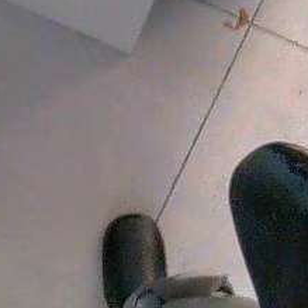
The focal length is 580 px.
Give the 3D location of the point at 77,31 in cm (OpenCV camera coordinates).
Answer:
(-8.3, -13.3, 61.7)

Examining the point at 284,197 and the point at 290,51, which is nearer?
the point at 284,197

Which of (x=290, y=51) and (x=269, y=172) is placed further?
(x=290, y=51)

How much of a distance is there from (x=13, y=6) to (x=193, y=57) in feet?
0.68

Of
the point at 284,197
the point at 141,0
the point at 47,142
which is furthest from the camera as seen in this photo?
the point at 47,142

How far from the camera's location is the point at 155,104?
25.19 inches

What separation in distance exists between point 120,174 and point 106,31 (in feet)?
0.53

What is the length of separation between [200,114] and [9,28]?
0.23m

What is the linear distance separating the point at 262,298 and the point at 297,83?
583mm

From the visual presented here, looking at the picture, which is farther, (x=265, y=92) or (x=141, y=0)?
(x=265, y=92)

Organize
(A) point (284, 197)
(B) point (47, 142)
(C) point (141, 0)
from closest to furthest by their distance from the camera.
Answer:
(A) point (284, 197) < (C) point (141, 0) < (B) point (47, 142)

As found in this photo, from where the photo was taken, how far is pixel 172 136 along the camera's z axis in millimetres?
643

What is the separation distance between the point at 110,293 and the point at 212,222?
136 millimetres

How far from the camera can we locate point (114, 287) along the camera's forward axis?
2.005 feet

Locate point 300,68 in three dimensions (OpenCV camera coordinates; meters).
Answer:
(0.155, -0.094, 0.658)

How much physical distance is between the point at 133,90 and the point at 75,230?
0.545ft

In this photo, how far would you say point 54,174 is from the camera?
24.75 inches

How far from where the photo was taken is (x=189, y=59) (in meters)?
0.64

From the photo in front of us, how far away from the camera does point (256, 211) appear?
10.1cm

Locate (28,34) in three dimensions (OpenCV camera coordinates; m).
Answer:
(-0.138, -0.133, 0.622)

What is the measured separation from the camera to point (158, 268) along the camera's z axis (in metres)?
0.62

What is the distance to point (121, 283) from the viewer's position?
0.60 metres

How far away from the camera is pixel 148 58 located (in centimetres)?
63.8
